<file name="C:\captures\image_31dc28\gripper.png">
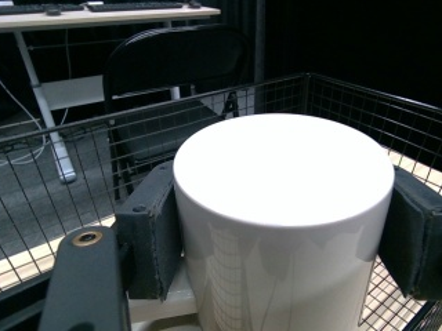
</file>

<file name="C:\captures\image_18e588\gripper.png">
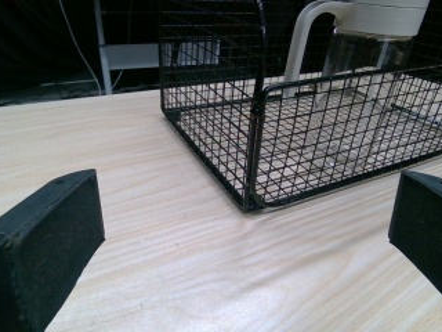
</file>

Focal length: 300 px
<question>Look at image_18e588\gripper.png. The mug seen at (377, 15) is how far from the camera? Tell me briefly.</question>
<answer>20 centimeters or so.</answer>
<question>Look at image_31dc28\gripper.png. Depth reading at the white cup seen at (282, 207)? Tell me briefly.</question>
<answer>The white cup seen at (282, 207) sits about 6 centimeters away.</answer>
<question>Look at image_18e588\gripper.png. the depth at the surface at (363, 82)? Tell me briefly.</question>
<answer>22 centimeters.</answer>
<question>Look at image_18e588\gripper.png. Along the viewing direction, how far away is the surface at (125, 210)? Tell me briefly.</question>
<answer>Around 22 centimeters.</answer>
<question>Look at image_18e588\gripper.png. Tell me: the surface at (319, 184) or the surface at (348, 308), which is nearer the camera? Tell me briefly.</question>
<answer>The surface at (348, 308), it seems.</answer>
